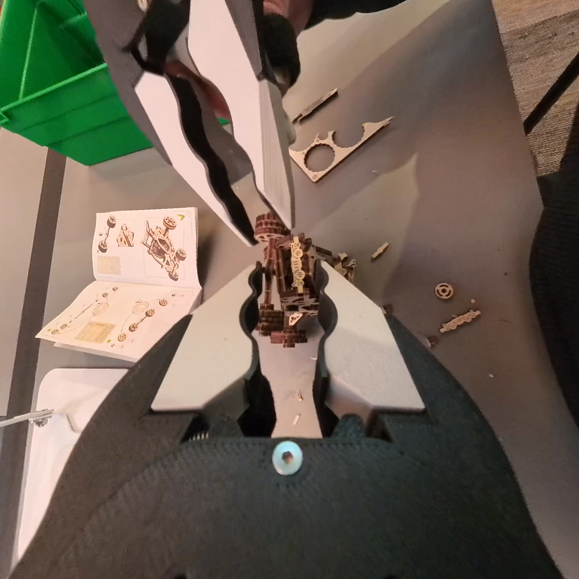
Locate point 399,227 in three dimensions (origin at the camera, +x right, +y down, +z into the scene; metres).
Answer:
(0.101, -0.057, 0.223)

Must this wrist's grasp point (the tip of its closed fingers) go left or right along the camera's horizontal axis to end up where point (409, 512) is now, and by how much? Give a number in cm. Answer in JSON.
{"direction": "right", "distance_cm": 2.1}

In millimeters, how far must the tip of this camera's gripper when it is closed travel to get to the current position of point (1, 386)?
471

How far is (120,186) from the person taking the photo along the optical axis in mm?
336

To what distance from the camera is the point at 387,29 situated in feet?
0.845

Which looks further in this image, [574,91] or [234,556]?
[574,91]

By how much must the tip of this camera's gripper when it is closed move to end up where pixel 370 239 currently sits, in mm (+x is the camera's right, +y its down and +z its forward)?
(76, -32, 77)

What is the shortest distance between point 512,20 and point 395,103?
1.230 metres

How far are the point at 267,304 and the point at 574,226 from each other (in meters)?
0.212

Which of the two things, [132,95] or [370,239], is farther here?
[370,239]

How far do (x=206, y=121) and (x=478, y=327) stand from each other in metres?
0.244

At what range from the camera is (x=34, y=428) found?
11.99 inches

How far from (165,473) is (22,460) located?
0.446 m

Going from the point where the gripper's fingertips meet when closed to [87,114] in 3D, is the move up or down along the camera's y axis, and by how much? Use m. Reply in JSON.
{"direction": "up", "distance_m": 0.178}

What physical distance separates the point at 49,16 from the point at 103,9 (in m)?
0.402

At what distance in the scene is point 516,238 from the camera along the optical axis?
0.196 metres

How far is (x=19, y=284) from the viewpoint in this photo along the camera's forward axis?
14.35 inches

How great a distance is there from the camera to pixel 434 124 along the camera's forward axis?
0.228 m

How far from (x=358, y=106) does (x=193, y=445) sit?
31.6 cm

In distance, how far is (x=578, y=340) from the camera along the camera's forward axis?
154 millimetres

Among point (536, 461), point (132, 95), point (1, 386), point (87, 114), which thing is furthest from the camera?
point (1, 386)

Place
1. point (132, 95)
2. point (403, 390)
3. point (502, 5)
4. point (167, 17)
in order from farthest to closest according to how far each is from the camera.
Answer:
point (502, 5)
point (132, 95)
point (167, 17)
point (403, 390)

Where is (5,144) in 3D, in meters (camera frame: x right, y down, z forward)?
(-0.510, -0.260, 0.436)

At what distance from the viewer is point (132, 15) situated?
0.364 ft

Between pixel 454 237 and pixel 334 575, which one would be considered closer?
pixel 334 575

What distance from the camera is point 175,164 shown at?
0.139 meters

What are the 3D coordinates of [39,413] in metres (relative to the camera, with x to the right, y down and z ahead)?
(-0.277, 0.137, 0.269)
